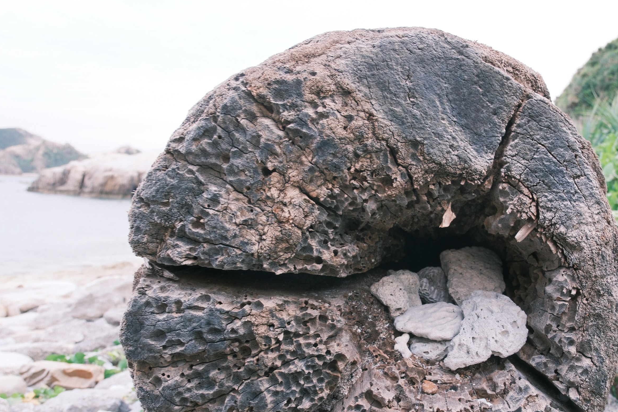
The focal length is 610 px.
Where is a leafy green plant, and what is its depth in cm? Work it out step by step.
Pixel: (96, 358)
Edge pixels: (47, 356), (126, 363)
Size in the image = √((126 − 47)² + (363 − 356)²) = 79 px
Physical size ≈ 32.1 cm
Distance from the camera = focal length × physical size ÷ size in the image = 610 × 32.1 ÷ 79 = 247.9 cm
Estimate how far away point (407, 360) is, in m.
1.02
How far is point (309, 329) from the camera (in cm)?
97.1
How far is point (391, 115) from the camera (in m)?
0.96
